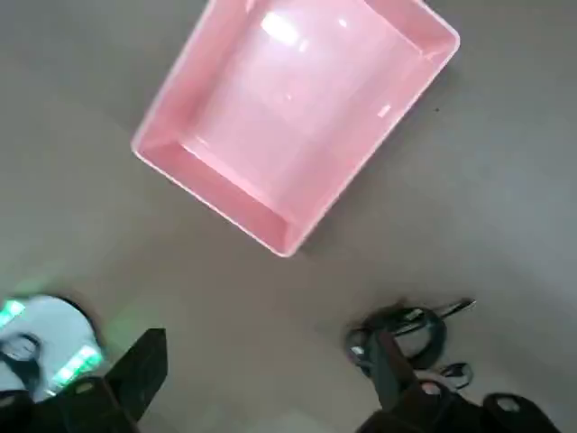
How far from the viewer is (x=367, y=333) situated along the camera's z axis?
23.30 inches

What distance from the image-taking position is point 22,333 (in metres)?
0.562

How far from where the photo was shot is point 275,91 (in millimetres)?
482

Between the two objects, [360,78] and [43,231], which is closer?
[360,78]

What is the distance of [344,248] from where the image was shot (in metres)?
0.549

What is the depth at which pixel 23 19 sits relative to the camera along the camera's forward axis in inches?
18.99

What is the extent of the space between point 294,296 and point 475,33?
0.452 meters

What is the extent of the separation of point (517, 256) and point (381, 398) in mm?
510

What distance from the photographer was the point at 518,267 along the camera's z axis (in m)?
0.532

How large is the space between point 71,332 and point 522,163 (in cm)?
78.9

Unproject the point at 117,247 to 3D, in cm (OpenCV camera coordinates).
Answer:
(-29.1, 4.4, 58.8)

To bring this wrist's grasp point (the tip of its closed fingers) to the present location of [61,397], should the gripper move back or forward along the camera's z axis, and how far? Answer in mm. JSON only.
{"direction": "back", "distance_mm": 63}

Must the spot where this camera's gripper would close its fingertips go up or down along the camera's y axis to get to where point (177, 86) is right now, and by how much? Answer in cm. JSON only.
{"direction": "up", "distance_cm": 22.1}

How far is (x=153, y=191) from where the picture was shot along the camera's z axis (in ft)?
1.800

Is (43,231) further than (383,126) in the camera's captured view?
Yes

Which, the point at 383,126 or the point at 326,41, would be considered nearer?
the point at 383,126

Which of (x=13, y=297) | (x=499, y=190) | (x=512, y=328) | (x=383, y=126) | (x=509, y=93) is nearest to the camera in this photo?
(x=383, y=126)

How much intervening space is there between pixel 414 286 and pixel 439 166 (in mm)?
194

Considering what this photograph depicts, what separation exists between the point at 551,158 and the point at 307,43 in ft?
1.201

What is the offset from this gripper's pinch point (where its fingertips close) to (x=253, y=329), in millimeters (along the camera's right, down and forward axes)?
(-56, 140, 460)

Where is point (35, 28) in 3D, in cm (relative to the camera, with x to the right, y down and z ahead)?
(-35.5, -26.9, 48.4)

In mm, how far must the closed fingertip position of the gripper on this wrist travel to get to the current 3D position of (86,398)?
79

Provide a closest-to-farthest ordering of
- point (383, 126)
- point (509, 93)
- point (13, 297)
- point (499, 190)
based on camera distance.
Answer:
point (383, 126), point (509, 93), point (499, 190), point (13, 297)

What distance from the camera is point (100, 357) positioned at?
0.659 m

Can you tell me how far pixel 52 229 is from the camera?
587mm

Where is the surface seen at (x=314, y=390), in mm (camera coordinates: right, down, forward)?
(45, 314, 649)

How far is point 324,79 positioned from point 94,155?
367mm
